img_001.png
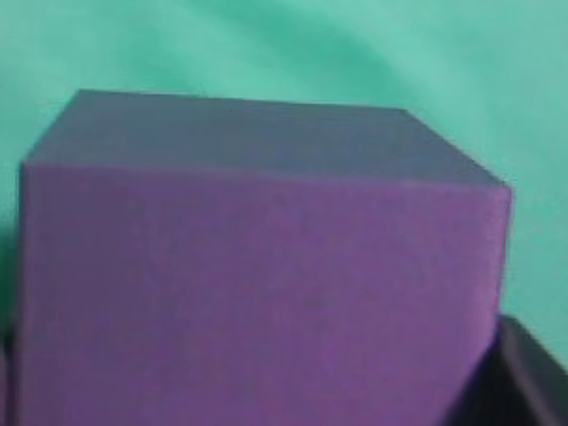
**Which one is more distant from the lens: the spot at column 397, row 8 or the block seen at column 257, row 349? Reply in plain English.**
The spot at column 397, row 8 is more distant.

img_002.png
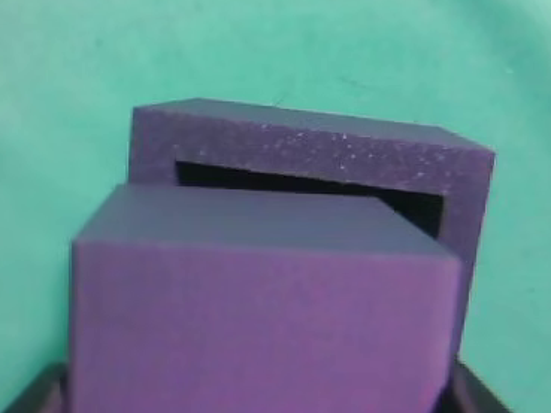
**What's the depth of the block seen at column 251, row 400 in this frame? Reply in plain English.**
The block seen at column 251, row 400 sits about 4.2 in away.

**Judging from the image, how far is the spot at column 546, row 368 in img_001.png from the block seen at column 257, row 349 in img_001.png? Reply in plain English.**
I get 1.3 in.

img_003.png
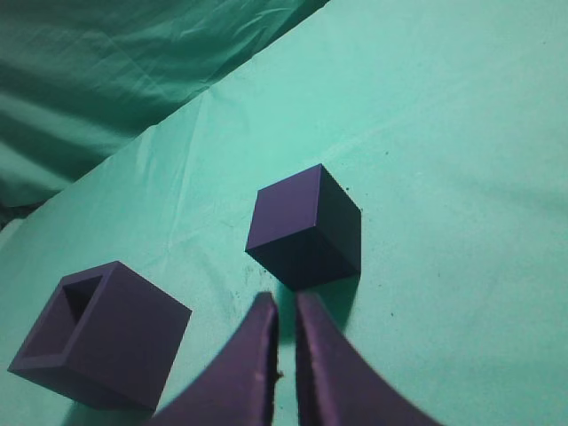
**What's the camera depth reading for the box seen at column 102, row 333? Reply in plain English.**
About 11.5 in.

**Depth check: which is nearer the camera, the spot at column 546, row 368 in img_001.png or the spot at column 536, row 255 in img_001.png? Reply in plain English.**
It's the spot at column 546, row 368 in img_001.png.

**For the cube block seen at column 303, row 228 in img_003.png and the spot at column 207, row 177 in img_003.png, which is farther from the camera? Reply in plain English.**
The spot at column 207, row 177 in img_003.png is the more distant one.

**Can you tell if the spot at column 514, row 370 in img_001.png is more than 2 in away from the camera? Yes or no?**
yes

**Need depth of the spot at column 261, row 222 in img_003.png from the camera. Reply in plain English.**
I'd say 11.2 in.

